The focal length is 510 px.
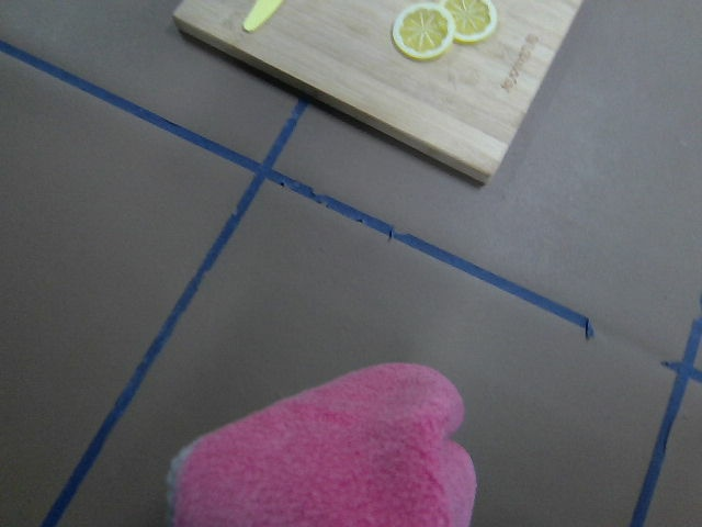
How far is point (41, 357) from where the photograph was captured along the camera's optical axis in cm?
39.5

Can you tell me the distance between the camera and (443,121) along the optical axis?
1.478 feet

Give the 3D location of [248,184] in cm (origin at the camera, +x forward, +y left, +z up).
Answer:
(44.1, 9.0, 6.7)

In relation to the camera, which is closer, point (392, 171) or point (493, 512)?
point (493, 512)

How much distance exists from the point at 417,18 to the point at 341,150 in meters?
0.147

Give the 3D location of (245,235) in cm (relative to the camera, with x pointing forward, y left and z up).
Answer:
(42.9, 9.1, 2.2)

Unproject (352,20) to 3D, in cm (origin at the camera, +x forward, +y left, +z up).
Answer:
(47.3, 0.0, 22.5)

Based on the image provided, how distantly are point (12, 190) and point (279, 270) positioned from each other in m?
0.238

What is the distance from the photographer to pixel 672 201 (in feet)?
1.495

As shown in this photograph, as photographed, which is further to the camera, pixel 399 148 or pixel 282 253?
pixel 399 148

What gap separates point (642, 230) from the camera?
17.59 inches

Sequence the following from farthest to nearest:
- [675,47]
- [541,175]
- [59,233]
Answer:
[675,47] → [541,175] → [59,233]

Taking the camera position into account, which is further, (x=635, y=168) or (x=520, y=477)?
(x=635, y=168)

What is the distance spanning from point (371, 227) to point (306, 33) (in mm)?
193

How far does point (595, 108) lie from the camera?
0.477m

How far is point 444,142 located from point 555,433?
0.840 ft

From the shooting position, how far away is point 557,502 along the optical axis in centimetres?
38.4

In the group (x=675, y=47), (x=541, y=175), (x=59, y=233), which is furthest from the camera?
(x=675, y=47)

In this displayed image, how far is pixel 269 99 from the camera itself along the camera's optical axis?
1.524 feet

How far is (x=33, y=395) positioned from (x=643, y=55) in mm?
622

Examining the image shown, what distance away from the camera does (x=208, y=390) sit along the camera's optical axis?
39.5cm

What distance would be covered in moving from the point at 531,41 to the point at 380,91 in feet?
0.509

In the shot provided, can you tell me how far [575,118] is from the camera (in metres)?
0.474
